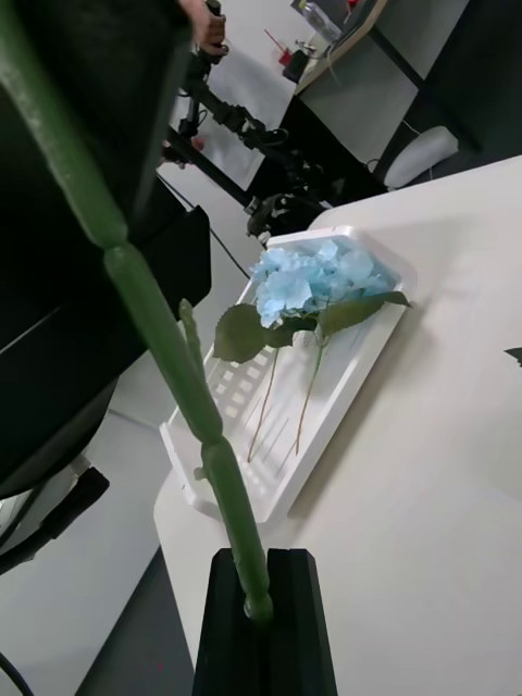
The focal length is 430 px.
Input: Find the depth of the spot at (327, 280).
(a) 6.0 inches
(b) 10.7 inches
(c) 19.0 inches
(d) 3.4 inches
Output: (c)
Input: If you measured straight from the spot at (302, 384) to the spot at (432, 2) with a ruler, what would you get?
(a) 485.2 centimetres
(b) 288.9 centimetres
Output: (b)
